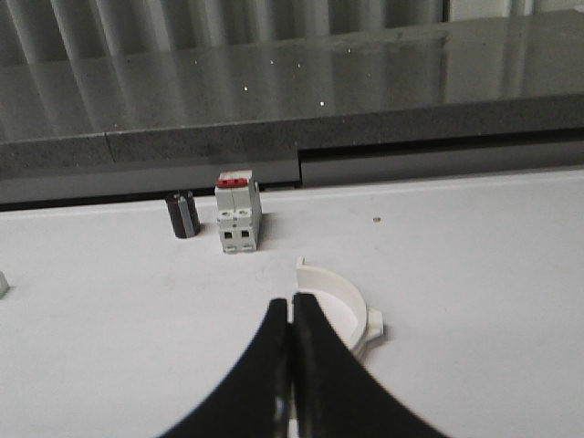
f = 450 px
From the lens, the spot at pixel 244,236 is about 46 centimetres away.
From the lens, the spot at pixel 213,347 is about 36 centimetres away.
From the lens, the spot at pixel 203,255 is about 47 centimetres away.
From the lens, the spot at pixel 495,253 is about 42 centimetres away.
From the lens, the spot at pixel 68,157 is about 56 centimetres away.
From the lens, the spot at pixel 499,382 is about 30 centimetres away.
